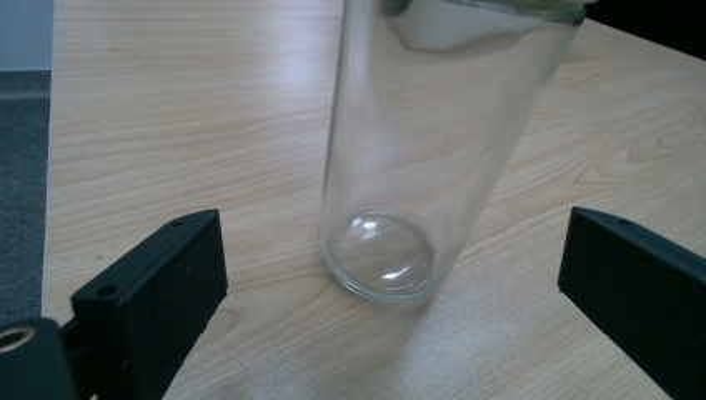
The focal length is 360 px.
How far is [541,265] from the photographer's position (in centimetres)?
17.8

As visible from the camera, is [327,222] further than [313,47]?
No

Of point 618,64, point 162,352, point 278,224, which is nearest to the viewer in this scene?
point 162,352

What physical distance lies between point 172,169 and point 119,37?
0.634 ft

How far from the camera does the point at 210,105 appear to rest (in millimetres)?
242

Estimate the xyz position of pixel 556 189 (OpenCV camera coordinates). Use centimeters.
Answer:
(12.9, -0.7, 22.9)

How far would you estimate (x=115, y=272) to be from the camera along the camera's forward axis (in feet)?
0.208

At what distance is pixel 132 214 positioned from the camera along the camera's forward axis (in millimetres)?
164

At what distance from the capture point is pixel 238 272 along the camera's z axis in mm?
150

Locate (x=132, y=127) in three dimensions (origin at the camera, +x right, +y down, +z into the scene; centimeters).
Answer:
(-13.0, -4.3, 21.2)

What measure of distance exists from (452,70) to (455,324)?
0.105 meters

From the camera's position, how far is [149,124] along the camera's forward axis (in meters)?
0.217

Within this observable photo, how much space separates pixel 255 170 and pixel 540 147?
0.205m

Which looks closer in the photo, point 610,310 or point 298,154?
point 610,310

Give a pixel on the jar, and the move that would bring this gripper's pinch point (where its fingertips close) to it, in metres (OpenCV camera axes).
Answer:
(417, 159), offset (0.008, -0.019, -0.013)

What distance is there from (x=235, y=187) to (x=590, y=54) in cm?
51.7

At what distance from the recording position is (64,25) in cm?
30.3

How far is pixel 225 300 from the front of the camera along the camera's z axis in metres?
0.140
